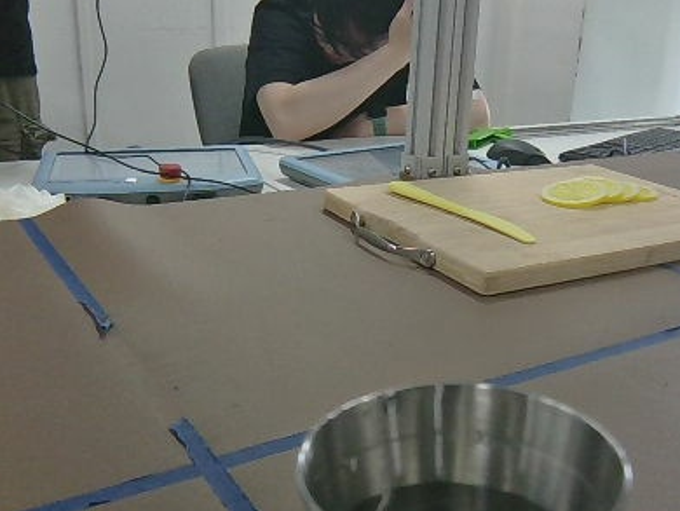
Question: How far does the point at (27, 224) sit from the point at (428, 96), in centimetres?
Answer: around 38.1 centimetres

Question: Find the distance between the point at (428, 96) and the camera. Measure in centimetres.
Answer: around 79.3 centimetres

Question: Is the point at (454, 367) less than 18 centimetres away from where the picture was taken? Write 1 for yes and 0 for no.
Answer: 0

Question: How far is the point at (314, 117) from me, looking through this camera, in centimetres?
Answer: around 148.9 centimetres

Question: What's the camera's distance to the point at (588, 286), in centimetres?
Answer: around 56.2 centimetres

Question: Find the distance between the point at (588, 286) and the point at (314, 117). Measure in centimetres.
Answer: around 99.1 centimetres

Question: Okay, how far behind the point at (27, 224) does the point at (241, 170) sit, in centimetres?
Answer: around 51.3 centimetres

